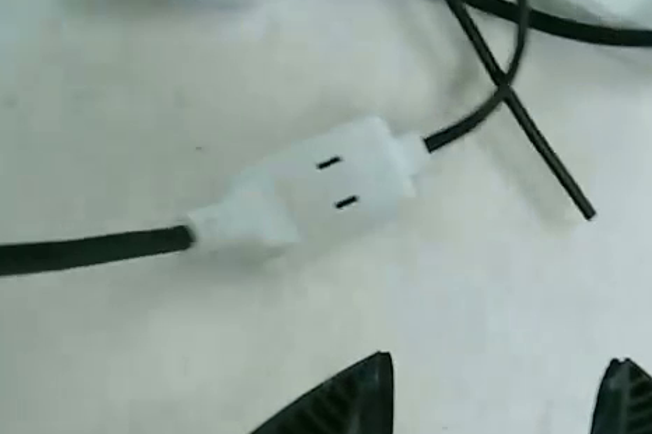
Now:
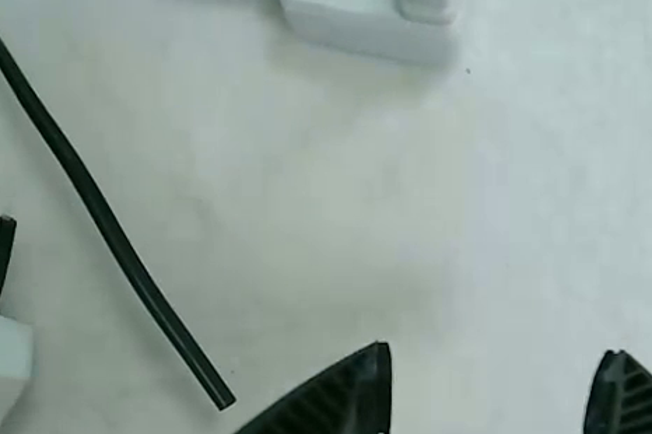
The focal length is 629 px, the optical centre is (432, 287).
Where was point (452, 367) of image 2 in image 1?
[581, 330]
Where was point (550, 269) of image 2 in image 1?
out of view
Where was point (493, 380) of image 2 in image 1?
[611, 351]
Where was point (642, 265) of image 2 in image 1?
out of view
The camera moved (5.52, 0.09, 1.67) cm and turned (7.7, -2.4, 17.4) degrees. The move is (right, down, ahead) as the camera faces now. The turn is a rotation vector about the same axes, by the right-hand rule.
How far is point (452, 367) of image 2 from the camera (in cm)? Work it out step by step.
Same point in image 1: (581, 330)
Lens distortion: small
Corrected for the turn = (581, 330) rotated by (-7.7, 2.4, -17.4) degrees = (630, 364)
Shift in x = 630 - 452 = 178 px
Pixels from centre = 630 - 432 = 198 px
Depth = (focal length × move right - pixels from centre × move ahead) / shift = (629 × 5.52 - 198 × 1.67) / 178 = (3472.08 - 330.66) / 178 = 3141.42 / 178 = 17.6 cm
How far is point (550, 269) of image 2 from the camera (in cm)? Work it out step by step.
Same point in image 1: out of view, so can't triangulate
Depth by eye ≈ 18.0 cm
